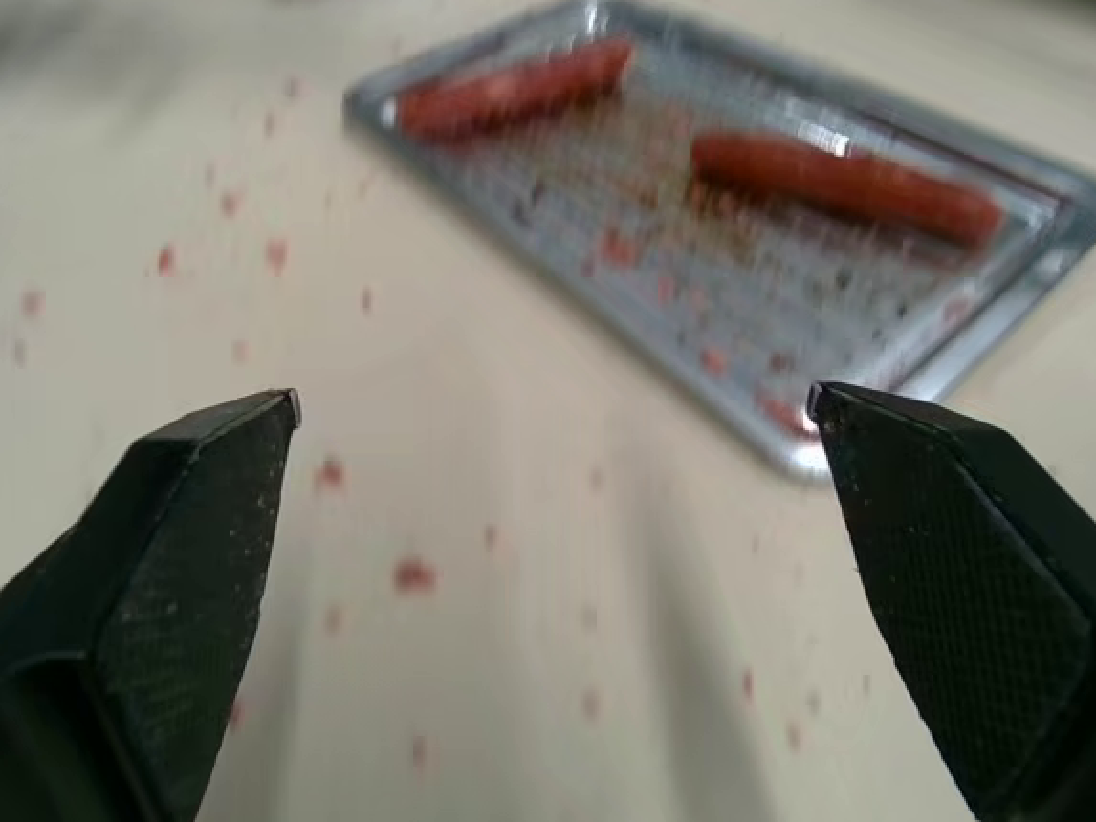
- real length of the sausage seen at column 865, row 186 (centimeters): 10
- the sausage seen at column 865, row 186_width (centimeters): 2
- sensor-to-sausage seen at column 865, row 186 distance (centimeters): 24
